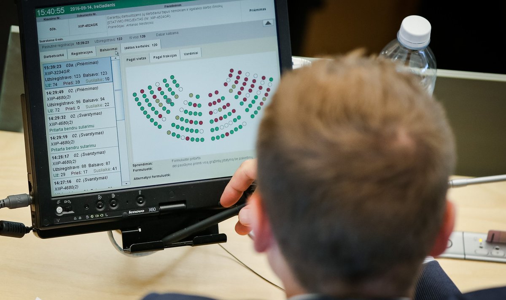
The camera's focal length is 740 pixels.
Distance from camera to the plastic water bottle at pixel (414, 50) minus distance to the white bottle cap at pixel (414, 32): what is it? Tell me briefly. 132 millimeters farther.
The black stylus pen is how far from the camera? Tell me briefly. It's roughly 630 millimeters from the lens.
Straight-line distance, pixel (63, 161) to the white bottle cap at pixel (414, 32)? Tell me briefly. 346 millimeters
Now find how far the plastic water bottle at pixel (414, 50) is from the black stylus pen at pixel (203, 224). Tell me briefly. Straight line: 352 millimeters.
What's the depth to pixel (186, 168)? Tell me briefly. I'd say 619 millimeters.
does pixel (86, 123) sit further than 1100 millimeters away from the lens
Reply YES or NO. NO
What's the range from the camera to pixel (87, 130)? Tell me briefly. Approximately 603 millimeters.
How far apart, point to point, are pixel (186, 168) and pixel (87, 130)? Tell me briefly. Around 86 millimeters.
